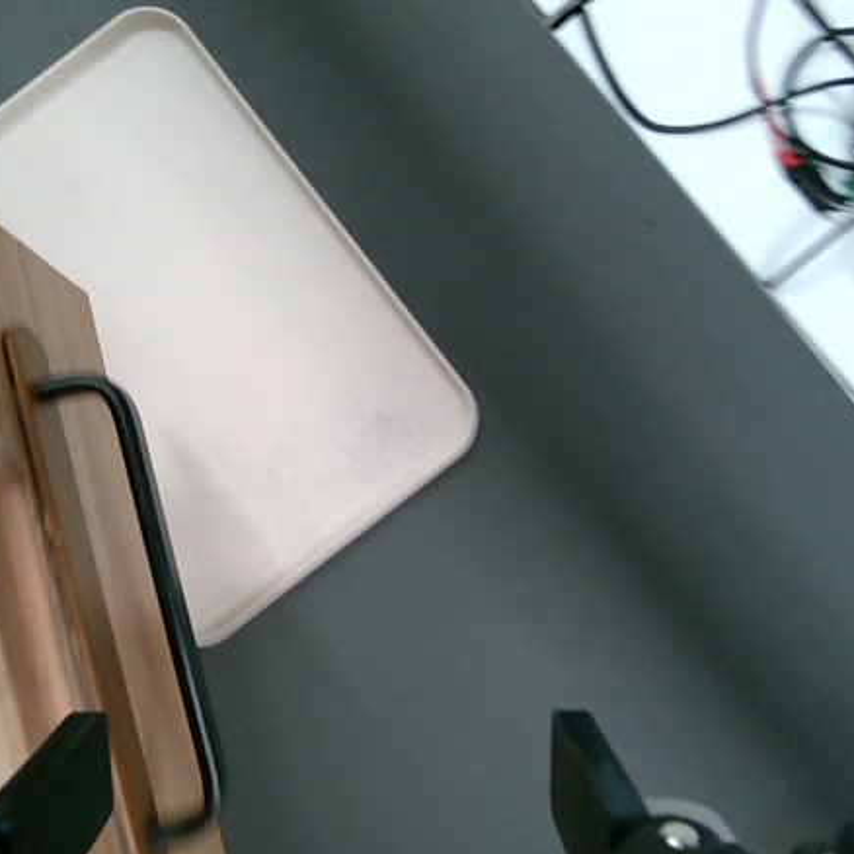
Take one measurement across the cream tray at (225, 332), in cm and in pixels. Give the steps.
Real size ≈ 39.2 cm
Opposite edges: (12, 96), (353, 539)
Size in the image = √((353 - 12)² + (539 - 96)²) = 559 px
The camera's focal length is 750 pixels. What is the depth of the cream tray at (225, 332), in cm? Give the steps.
Distance from the camera = focal length · real size / size in the image = 750 · 39.2 / 559 = 52.6 cm
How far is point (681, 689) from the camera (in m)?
0.533
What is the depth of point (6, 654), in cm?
19.5
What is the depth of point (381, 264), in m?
0.527
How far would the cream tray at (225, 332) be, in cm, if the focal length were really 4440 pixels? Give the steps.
Distance from the camera = focal length · real size / size in the image = 4440 · 39.2 / 559 = 311.4 cm
